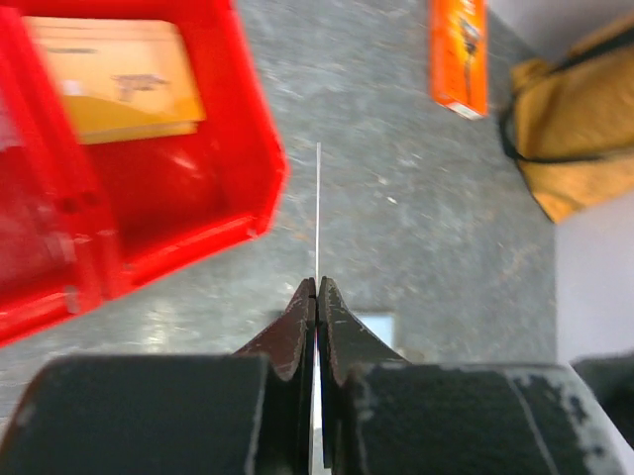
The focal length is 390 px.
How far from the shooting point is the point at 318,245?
367 mm

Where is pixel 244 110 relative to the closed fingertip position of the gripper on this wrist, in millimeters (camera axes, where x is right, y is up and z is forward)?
(-48, 102, 99)

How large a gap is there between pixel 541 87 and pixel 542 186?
0.539 ft

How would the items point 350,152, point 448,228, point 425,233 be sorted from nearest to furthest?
1. point 350,152
2. point 425,233
3. point 448,228

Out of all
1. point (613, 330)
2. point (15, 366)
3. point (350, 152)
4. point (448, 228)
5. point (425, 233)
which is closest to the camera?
point (15, 366)

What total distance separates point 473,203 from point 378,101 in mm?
222

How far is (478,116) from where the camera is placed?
55.2cm

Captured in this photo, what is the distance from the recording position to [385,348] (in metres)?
0.083

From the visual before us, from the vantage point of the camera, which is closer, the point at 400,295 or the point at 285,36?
the point at 285,36

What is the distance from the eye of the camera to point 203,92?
27.2 centimetres

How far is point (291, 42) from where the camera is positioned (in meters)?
0.358

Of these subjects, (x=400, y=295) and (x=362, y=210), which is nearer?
(x=362, y=210)

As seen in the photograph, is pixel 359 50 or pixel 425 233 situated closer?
pixel 359 50

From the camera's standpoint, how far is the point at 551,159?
604 mm

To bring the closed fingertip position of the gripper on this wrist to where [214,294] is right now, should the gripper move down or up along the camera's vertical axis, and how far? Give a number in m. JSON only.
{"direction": "down", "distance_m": 0.023}

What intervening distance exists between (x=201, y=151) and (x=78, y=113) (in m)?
0.086

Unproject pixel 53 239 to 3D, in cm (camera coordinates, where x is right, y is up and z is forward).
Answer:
(-16.1, -0.1, 22.9)

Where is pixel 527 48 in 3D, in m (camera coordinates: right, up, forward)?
(0.367, 0.341, 0.689)

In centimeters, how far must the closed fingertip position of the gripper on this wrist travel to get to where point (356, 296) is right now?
25.3

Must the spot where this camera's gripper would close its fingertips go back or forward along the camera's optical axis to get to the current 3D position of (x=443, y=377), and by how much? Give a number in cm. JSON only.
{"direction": "back", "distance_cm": 11.7}

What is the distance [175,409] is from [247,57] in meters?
0.245

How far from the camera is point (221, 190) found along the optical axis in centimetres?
30.0

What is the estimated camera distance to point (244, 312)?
0.314m

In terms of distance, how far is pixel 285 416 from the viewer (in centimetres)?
4.9

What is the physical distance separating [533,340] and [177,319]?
623mm

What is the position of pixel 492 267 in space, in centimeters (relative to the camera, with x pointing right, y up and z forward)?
(25.7, -4.4, 58.6)

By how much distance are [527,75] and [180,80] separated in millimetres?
610
